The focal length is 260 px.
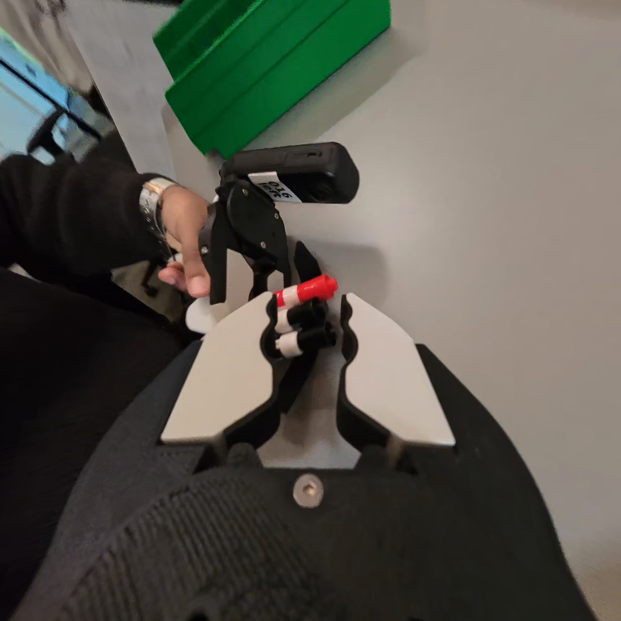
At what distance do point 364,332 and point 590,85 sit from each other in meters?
0.28

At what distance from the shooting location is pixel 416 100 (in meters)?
0.27

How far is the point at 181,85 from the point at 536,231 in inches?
14.64

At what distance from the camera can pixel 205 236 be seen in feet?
0.59

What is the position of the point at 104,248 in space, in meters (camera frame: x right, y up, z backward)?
(-0.231, 0.070, -0.293)

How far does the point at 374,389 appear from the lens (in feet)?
0.25

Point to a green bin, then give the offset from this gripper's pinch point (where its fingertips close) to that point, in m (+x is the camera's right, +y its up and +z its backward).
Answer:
(269, 67), offset (-0.048, 0.278, -0.160)

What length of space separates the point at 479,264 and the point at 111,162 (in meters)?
0.38

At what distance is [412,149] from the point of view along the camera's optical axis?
248 millimetres

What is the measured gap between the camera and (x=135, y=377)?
264 millimetres

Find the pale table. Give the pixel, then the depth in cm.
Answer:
(470, 235), 19.9 cm

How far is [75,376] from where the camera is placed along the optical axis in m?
0.24

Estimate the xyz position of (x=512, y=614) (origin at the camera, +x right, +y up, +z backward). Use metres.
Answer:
(0.029, -0.044, -0.038)

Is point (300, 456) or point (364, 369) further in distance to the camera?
point (300, 456)

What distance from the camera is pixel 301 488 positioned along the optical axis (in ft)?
0.17

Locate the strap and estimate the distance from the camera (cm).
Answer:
(296,379), 20.9 cm

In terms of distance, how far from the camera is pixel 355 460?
0.18 meters

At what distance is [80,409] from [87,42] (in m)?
0.70

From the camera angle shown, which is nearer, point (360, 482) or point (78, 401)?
point (360, 482)
